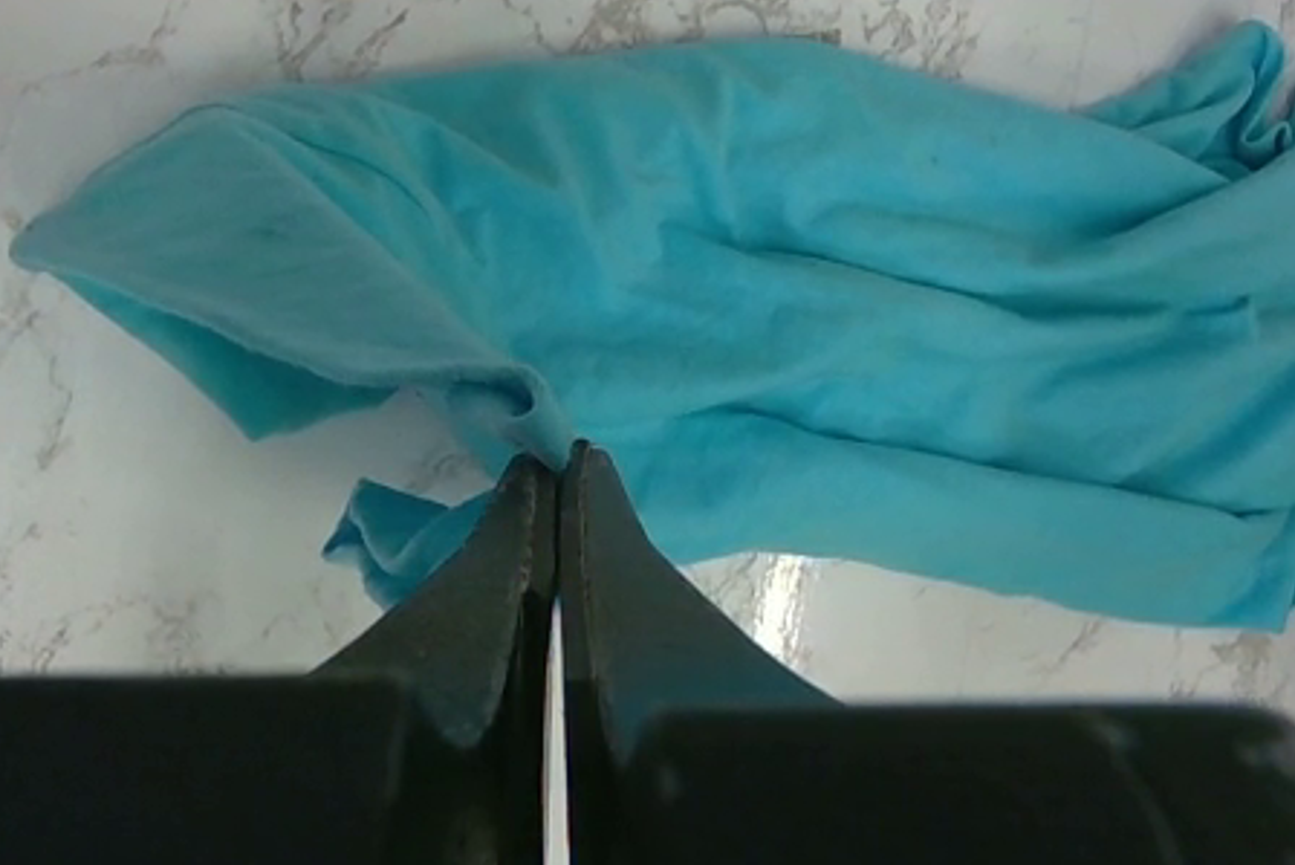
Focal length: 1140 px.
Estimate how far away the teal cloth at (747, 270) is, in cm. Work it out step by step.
Real size ≈ 15.2 cm
Opposite edges: (747, 41), (747, 548)
Apparent size = 548 - 41 = 507 px
Depth = focal length * real size / apparent size = 1140 * 15.2 / 507 = 34.2 cm
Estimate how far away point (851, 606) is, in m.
0.388
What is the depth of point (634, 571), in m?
0.099
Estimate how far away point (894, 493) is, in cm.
36.1
